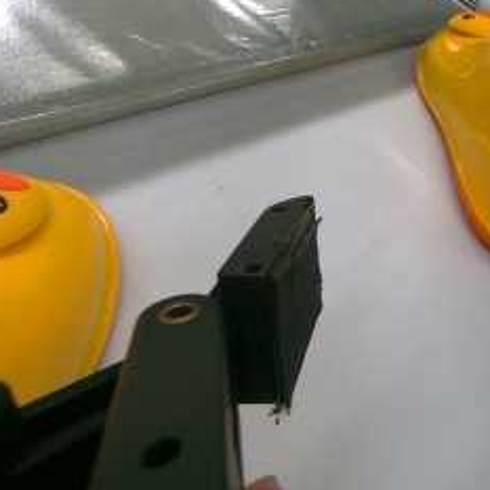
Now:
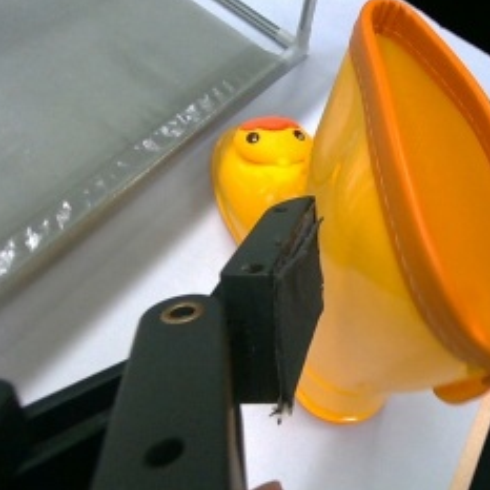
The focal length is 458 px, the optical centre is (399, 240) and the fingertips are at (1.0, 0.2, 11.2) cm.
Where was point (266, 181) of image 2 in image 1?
[472, 51]
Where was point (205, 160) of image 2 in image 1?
[409, 59]
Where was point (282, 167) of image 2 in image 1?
[489, 39]
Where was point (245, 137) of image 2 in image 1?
[460, 17]
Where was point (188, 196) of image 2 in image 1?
[392, 76]
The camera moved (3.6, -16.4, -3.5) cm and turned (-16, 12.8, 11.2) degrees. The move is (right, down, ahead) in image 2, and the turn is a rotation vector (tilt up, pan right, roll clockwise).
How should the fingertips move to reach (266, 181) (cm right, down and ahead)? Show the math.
Match in image 1: (472, 51)
Lens distortion: small
Without the rotation = (472, 51) rotated by (16, -12.8, -11.2) degrees = (314, -125)
Disparity in y = -125 - 181 = -306 px
Pixels from centre = -125 - 240 = -365 px
Depth = (focal length * move down - pixels from centre * move ahead) / disparity = (458 * (-16.4) - (-365) * (-3.5)) / (-306) = (-7511.2 - 1277.5) / (-306) = -8788.7 / (-306) = 28.7 cm
Right of the camera = (x - centre x) * depth / focal length = (266 - 399) * 28.7 / 458 = -8.3 cm
Down from the camera = (y - centre y) * depth / focal length = (181 - 240) * 28.7 / 458 = -3.7 cm
From the fingertips = (right, down, depth) - fingertips = (-8.3, -3.7, 28.7) - (1.0, 0.2, 11.2) = (-9.3, -3.9, 17.5) cm
Between the fingers? no
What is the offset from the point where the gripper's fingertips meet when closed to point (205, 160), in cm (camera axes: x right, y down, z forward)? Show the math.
Match in image 1: (409, 59)
Lens distortion: small
Without the rotation = (409, 59) rotated by (16, -12.8, -11.2) degrees = (240, -108)
Disparity in y = -108 - 160 = -268 px
Pixels from centre = -108 - 240 = -348 px
Depth = (focal length * move down - pixels from centre * move ahead) / disparity = (458 * (-16.4) - (-348) * (-3.5)) / (-268) = (-7511.2 - 1218) / (-268) = -8729.2 / (-268) = 32.6 cm
Right of the camera = (x - centre x) * depth / focal length = (205 - 399) * 32.6 / 458 = -13.8 cm
Down from the camera = (y - centre y) * depth / focal length = (160 - 240) * 32.6 / 458 = -5.7 cm
From the fingertips = (right, down, depth) - fingertips = (-13.8, -5.7, 32.6) - (1.0, 0.2, 11.2) = (-14.8, -5.9, 21.4) cm
Between the fingers? no
